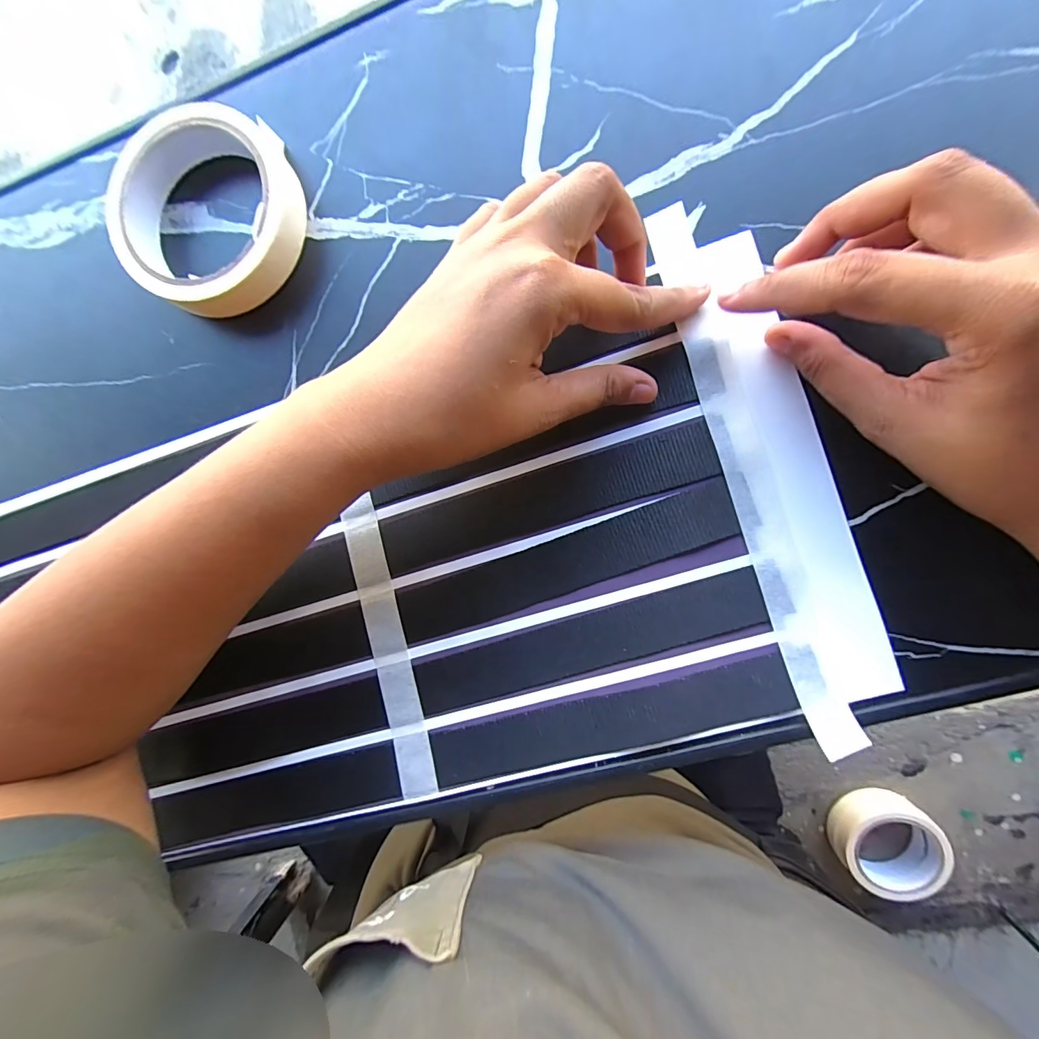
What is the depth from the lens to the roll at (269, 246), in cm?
22.0
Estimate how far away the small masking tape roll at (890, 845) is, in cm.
47.1
